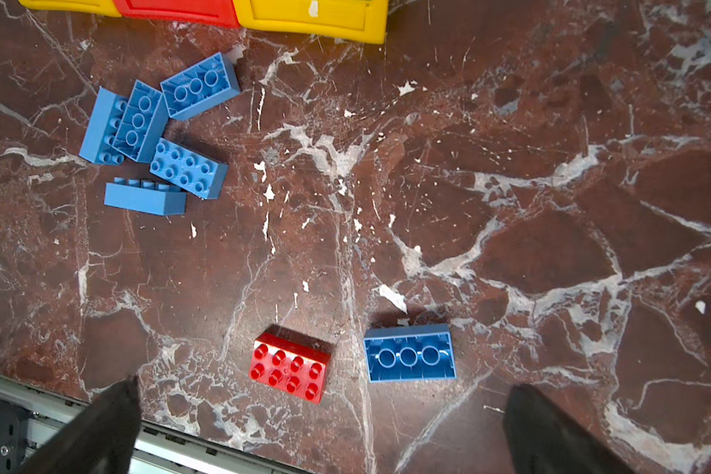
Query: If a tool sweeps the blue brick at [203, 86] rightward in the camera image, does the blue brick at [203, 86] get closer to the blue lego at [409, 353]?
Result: yes
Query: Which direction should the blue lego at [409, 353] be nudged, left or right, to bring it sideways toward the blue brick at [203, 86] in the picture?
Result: left
